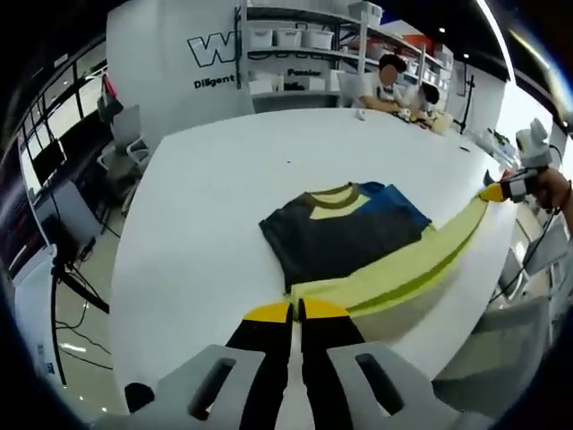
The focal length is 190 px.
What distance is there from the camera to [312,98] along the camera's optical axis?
240.0 centimetres

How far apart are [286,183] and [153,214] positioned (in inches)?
13.47

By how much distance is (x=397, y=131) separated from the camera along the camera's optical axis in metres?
0.82

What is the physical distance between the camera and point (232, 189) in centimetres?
43.7

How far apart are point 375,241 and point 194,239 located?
34.0 cm

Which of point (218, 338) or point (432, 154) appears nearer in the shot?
point (218, 338)

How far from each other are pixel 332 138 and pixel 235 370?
28.59 inches

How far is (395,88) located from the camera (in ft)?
3.94

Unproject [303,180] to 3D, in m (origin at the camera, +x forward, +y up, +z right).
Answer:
(0.462, 0.085, 0.030)

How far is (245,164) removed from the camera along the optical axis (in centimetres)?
52.2

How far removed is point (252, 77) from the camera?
1739 mm

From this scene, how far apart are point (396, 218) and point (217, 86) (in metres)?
2.59

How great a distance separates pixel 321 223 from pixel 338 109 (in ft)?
3.26

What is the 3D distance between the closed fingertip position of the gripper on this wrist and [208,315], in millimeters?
187

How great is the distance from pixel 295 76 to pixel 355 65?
1107mm

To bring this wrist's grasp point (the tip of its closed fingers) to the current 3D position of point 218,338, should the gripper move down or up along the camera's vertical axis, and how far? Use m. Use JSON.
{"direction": "down", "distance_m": 0.120}

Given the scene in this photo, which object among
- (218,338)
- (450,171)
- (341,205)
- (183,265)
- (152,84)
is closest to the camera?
(218,338)

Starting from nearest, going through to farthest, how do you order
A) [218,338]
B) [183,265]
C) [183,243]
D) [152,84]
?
[218,338], [183,265], [183,243], [152,84]

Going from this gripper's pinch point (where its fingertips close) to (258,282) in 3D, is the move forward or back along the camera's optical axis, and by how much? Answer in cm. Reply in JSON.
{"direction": "forward", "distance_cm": 15.1}

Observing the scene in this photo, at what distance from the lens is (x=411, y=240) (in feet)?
1.06

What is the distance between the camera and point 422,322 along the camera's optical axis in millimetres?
209

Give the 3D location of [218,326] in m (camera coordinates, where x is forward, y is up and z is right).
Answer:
(0.221, -0.157, -0.102)

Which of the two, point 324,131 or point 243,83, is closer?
point 324,131

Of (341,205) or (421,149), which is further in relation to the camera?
(421,149)

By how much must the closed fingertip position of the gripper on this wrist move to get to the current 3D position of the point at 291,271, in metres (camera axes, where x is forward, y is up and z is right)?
(0.157, -0.036, 0.003)

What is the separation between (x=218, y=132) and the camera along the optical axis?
73.7cm

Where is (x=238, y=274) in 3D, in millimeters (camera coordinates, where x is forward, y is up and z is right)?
(284, -94, -83)
